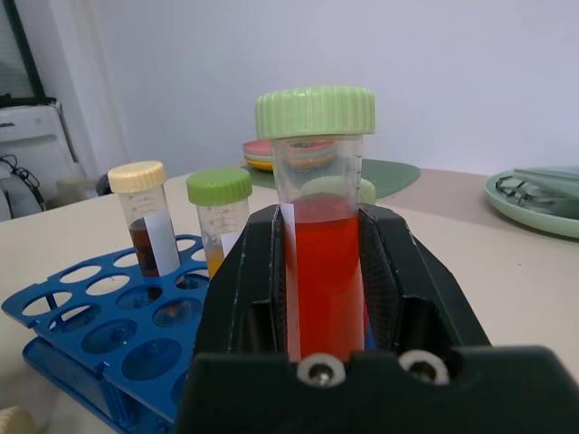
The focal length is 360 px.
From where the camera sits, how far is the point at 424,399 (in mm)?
51

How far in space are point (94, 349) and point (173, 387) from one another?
0.061 meters

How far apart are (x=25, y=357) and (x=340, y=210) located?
0.221m

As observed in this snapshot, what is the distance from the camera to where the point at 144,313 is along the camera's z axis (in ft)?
0.643

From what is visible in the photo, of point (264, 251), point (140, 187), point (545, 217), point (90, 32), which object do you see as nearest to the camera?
point (264, 251)

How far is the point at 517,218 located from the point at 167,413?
379 millimetres

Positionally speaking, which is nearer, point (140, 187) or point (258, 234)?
point (258, 234)

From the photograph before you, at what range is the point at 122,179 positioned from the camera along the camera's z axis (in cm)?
20.2

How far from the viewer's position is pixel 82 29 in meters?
1.242

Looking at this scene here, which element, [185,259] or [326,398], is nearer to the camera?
[326,398]

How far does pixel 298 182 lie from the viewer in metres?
0.094

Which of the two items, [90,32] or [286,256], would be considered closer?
[286,256]

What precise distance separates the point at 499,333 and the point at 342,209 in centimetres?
18.9

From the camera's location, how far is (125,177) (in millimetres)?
202

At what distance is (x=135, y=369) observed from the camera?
162mm

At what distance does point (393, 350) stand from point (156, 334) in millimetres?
140

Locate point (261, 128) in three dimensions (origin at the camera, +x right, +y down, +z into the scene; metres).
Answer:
(-0.006, -0.022, 0.090)

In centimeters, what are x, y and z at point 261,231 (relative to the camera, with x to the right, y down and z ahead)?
(-0.6, 0.4, 8.8)

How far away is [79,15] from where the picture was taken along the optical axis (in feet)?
4.016

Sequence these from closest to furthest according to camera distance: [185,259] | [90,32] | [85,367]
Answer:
[85,367] → [185,259] → [90,32]

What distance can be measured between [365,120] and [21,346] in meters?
0.290

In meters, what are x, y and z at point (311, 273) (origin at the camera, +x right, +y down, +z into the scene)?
(0.007, 0.016, 0.099)

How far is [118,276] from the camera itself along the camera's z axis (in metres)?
0.248
